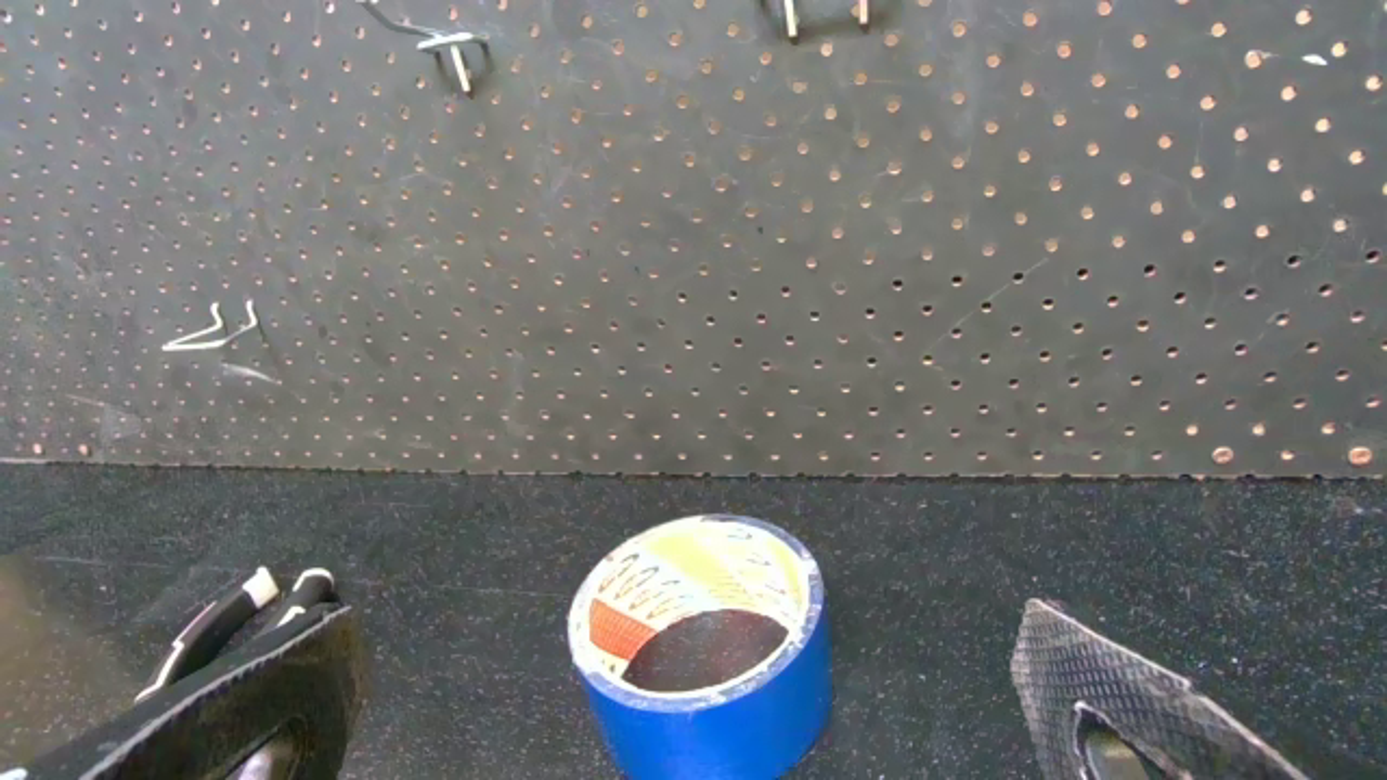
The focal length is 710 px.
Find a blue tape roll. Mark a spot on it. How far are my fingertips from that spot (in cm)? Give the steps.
Where the fingertips would meet: at (691, 614), depth ≈ 9.9 cm
Blue tape roll: at (733, 729), depth ≈ 22.1 cm
Forward = object depth − fingertip depth = 22.1 − 9.9 = 12.2 cm
Right of the fingertips ≈ 1.3 cm
Down from the fingertips ≈ 7.3 cm
Straight-line distance = √(forward² + right² + down²) = √(12.2² + 1.3² + 7.3²) = 14.3 cm
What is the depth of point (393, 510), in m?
0.42
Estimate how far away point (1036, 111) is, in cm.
28.2
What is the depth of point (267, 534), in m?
0.42
